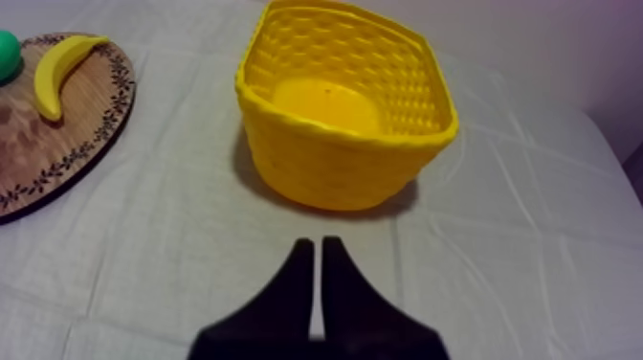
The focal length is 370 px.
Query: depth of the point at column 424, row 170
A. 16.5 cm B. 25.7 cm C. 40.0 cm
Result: C
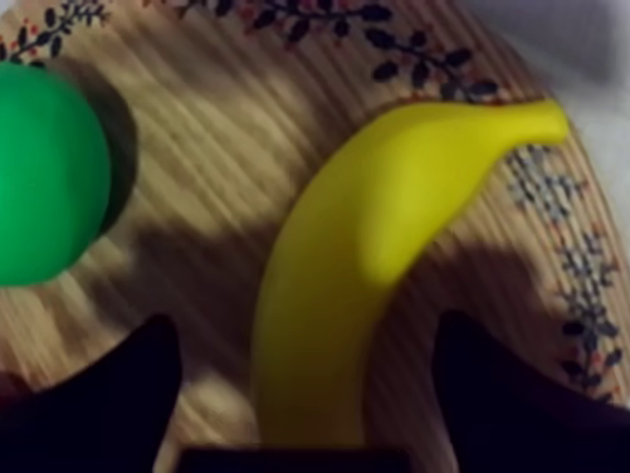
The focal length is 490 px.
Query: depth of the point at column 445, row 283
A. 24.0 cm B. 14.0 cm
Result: B
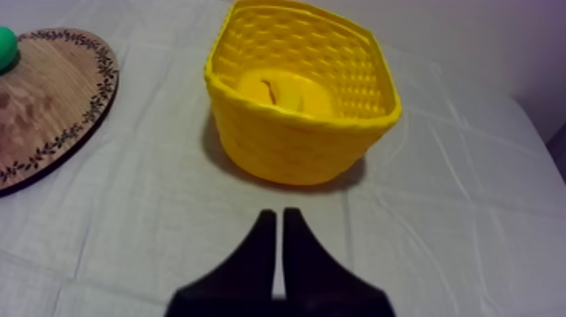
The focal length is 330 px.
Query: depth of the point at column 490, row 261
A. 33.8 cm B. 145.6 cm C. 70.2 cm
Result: A
